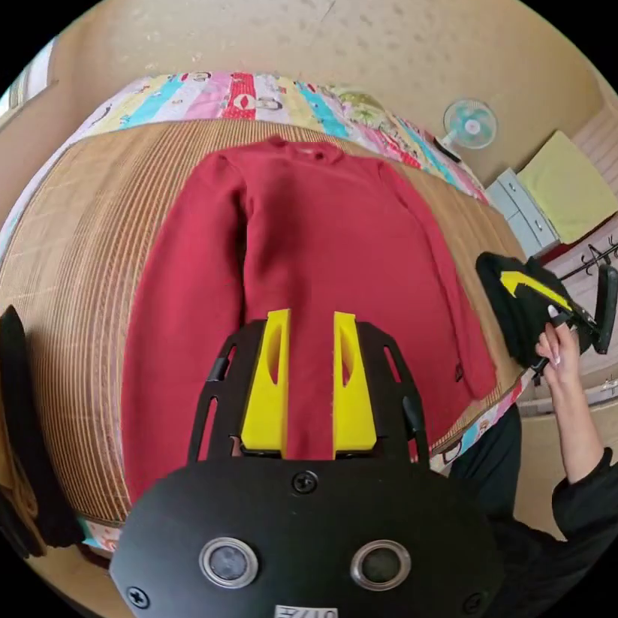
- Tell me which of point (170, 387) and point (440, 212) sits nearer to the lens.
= point (170, 387)
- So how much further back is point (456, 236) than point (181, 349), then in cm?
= 38.7
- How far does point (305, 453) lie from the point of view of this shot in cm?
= 24.7
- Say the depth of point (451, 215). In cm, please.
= 70.5
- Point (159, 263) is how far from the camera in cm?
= 29.7
